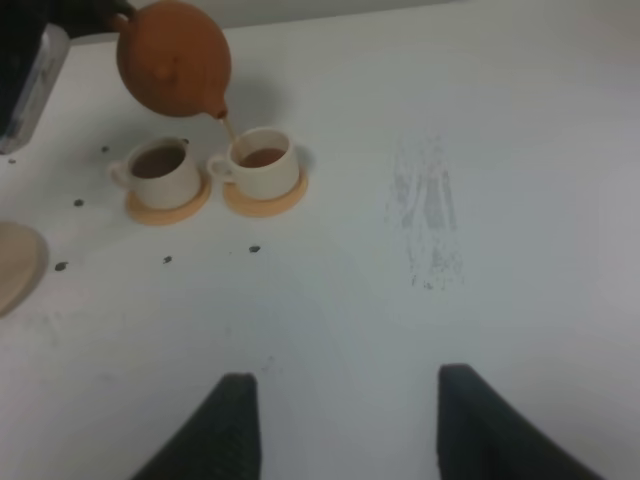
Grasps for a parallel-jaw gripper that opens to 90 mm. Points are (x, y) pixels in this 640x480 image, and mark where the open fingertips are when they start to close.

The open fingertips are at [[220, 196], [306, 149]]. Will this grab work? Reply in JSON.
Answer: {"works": true}

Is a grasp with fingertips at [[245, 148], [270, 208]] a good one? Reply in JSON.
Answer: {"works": true}

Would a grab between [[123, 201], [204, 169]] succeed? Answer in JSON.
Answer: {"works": true}

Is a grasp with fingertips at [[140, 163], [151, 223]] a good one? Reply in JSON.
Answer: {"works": true}

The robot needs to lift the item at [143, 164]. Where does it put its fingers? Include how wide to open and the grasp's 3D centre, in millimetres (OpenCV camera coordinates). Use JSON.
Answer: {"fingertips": [[113, 200], [208, 163]], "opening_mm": 85, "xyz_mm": [-135, -54, 522]}

